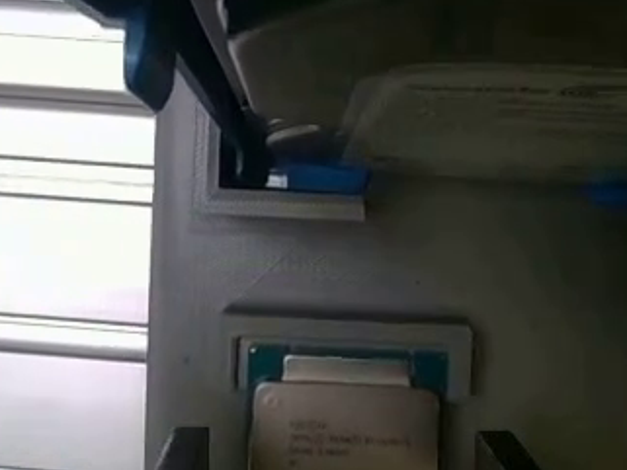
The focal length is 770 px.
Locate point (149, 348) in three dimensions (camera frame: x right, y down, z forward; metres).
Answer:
(-0.040, 0.028, 0.186)

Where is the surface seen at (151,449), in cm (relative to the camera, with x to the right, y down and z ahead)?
(-4.0, 5.3, 18.6)

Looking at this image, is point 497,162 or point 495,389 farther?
point 495,389

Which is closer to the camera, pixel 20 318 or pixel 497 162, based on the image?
pixel 497 162

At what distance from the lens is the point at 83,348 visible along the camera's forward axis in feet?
0.630

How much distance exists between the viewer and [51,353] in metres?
0.193

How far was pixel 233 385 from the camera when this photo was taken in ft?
0.575

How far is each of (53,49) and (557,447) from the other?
15.7 cm

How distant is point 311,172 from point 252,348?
4.2cm

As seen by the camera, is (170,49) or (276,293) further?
(276,293)

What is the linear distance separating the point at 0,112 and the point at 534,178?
0.129 metres

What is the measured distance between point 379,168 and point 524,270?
4.4 cm

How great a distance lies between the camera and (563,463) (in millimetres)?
187

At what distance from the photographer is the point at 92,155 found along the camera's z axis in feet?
0.621

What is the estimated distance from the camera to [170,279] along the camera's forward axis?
0.184 meters

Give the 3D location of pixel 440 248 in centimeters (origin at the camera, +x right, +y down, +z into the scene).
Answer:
(3.0, 0.3, 18.4)

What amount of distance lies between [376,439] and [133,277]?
0.233 ft

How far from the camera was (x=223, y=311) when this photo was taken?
0.598 ft

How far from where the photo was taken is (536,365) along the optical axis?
0.186m

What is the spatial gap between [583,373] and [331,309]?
6.2 cm

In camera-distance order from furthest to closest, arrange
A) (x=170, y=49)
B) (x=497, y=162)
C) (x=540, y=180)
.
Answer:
1. (x=540, y=180)
2. (x=497, y=162)
3. (x=170, y=49)

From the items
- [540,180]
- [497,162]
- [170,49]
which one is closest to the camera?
[170,49]

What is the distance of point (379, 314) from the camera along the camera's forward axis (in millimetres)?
184
